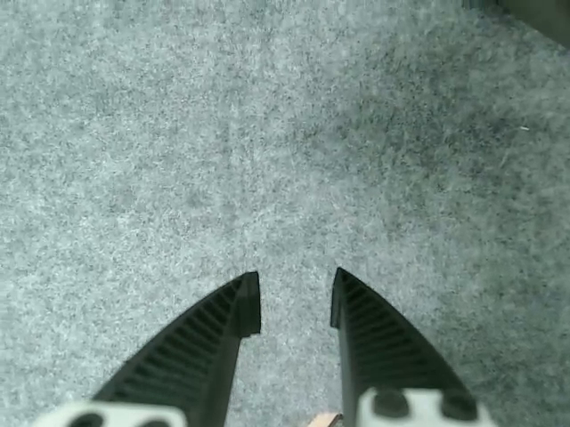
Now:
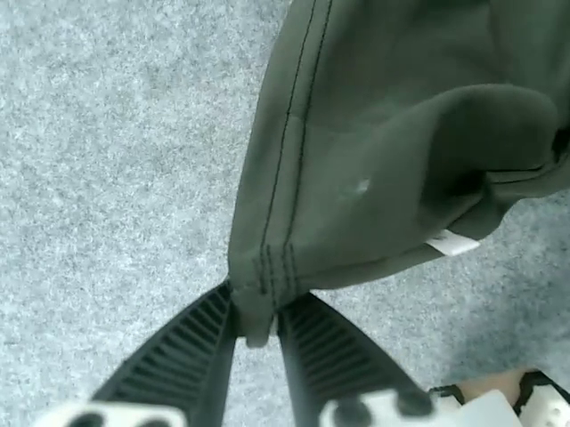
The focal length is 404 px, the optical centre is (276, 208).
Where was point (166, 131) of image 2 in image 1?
[119, 68]
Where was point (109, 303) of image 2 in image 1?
[8, 246]
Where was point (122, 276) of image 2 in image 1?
[30, 218]
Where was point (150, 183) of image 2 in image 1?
[87, 122]
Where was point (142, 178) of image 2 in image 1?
[78, 113]
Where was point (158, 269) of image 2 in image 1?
[73, 220]
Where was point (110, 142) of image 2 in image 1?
[54, 65]
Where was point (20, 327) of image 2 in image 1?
out of view
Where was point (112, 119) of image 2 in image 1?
[61, 40]
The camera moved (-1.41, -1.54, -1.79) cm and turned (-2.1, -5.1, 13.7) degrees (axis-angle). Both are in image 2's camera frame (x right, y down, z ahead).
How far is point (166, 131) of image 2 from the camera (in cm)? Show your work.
Same point in image 1: (119, 68)
Lens distortion: small
Without the rotation = (119, 68) rotated by (2.1, 5.1, -13.7) degrees = (128, 93)
Disparity in x = 128 - 166 = -38 px
Pixels from centre = 128 - 276 = -148 px
Depth = (focal length · move right - pixels from centre · move ahead) / disparity = (404 · (-1.41) - (-148) · (-1.79)) / (-38) = (-569.64 - 264.92) / (-38) = -834.56 / (-38) = 22.0 cm
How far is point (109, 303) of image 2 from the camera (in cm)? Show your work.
Same point in image 1: (8, 246)
Lens distortion: small
Without the rotation = (8, 246) rotated by (2.1, 5.1, -13.7) degrees = (72, 284)
Disparity in x = 72 - 109 = -37 px
Pixels from centre = 72 - 276 = -204 px
Depth = (focal length · move right - pixels from centre · move ahead) / disparity = (404 · (-1.41) - (-204) · (-1.79)) / (-37) = (-569.64 - 365.16) / (-37) = -934.8 / (-37) = 25.3 cm
